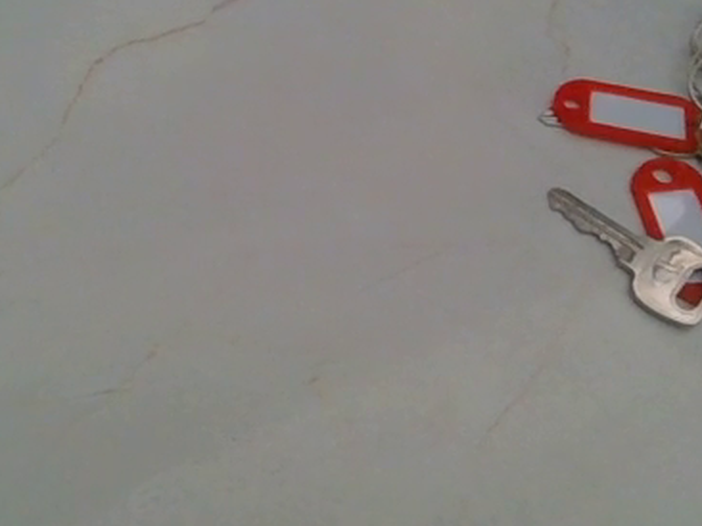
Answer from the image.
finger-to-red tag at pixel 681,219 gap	0.164 m
